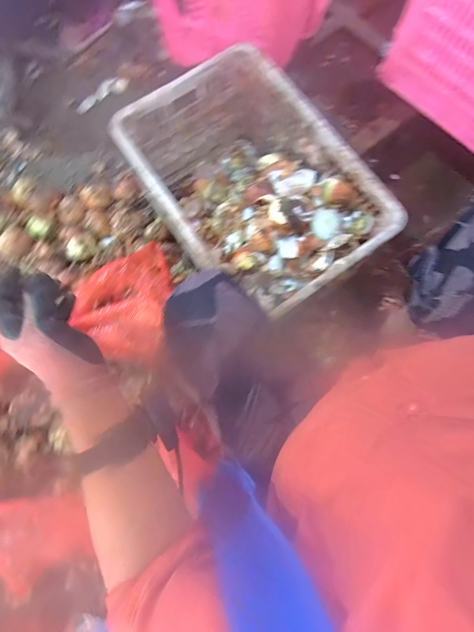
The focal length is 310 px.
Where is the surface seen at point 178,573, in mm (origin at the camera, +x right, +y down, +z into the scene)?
(-47, 205, 247)

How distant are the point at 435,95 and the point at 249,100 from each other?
0.464 meters

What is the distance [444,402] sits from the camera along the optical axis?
0.830 ft

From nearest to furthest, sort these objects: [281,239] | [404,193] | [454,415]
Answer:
[454,415]
[281,239]
[404,193]

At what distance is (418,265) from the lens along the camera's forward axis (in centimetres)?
61.7

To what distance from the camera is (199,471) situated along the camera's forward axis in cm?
33.1

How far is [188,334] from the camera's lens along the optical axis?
0.361m

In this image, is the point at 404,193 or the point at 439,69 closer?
the point at 439,69

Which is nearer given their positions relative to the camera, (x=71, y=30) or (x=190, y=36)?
(x=190, y=36)

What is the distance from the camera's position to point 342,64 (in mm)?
1026

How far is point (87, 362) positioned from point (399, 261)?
2.595 ft

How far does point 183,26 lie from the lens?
0.697 m

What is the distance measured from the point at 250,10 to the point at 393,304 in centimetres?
70.3

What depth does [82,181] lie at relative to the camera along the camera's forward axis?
86.8 cm

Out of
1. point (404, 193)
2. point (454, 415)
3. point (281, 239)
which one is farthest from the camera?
point (404, 193)

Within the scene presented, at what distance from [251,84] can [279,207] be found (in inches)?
12.25

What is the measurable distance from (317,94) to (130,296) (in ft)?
3.409

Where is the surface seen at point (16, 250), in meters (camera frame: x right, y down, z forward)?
(-0.532, -0.157, 0.747)

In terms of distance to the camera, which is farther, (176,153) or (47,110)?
(47,110)

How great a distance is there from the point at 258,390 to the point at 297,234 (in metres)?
0.348

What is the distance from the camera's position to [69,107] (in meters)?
0.974

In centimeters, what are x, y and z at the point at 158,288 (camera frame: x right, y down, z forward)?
(-17.9, -6.3, 70.4)

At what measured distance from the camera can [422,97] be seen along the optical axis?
0.785 metres
